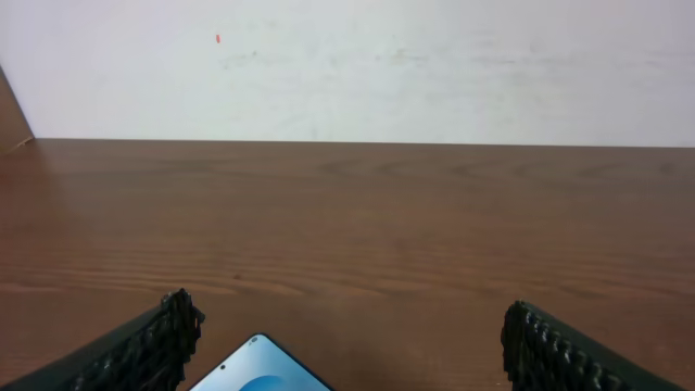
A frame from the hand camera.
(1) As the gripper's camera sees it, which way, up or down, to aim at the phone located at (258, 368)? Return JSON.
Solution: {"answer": "down"}
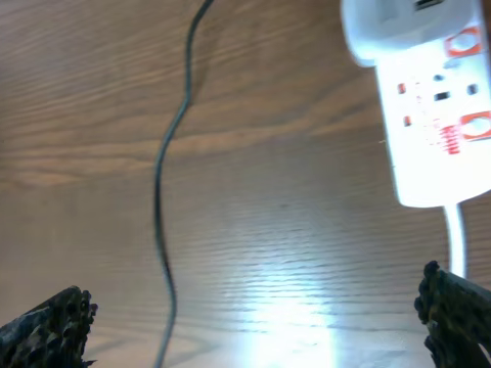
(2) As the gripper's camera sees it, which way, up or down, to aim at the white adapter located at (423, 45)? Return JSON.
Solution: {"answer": "up"}
